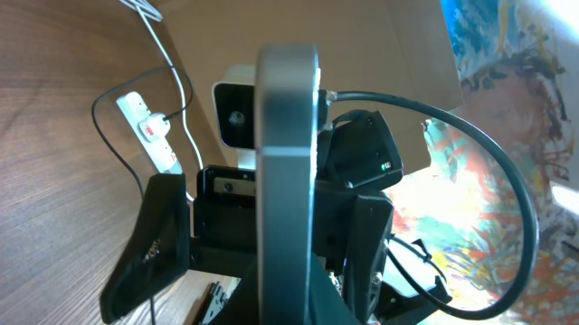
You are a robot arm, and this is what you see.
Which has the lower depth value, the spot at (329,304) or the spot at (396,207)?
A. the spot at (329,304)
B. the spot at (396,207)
A
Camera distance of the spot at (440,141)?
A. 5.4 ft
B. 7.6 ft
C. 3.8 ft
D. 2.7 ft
B
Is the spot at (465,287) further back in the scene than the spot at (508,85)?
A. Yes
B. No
A
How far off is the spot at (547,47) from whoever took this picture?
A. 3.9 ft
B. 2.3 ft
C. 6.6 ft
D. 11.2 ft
C
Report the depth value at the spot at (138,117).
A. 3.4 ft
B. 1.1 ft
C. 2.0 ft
C
